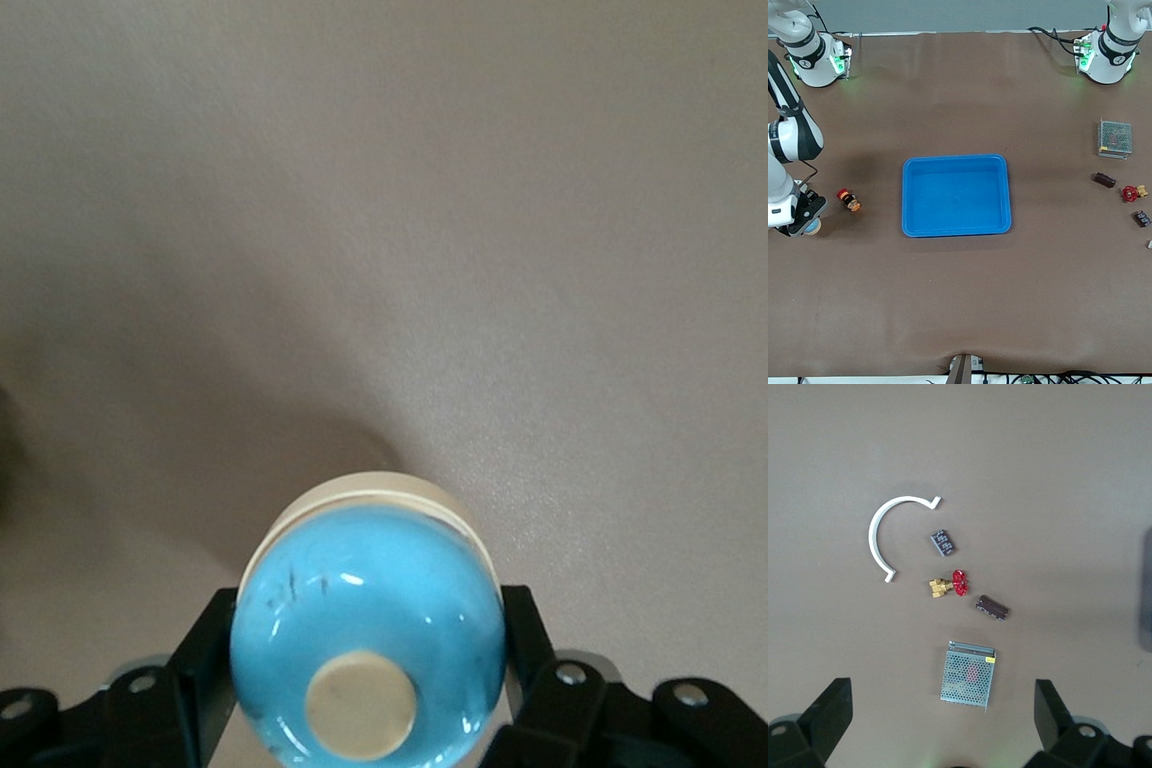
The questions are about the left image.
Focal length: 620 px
(1) Determine whether the blue bell seen at [368, 620] is located at a distance greater than 0.3 metres from the camera. Return a boolean.
Solution: False
(2) Determine whether pixel [99, 493] is located at a distance greater than 0.31 metres from the camera. Return a boolean.
Solution: False
(3) Determine whether pixel [274, 443] is located at a distance greater than 0.36 metres from the camera. Return a boolean.
Solution: False
(4) Determine whether pixel [640, 712] is located at a distance greater than 0.2 metres from the camera. Return a boolean.
Solution: False
(5) Determine whether pixel [683, 339] is located at a distance greater than 0.08 metres from the camera. Return a boolean.
Solution: True
(6) Determine whether pixel [495, 620] is located at a distance greater than 0.05 metres from the camera. Return a boolean.
Solution: True
(7) I need to know: is pixel [469, 182] over 0.11 metres from the camera? Return a boolean.
Solution: True
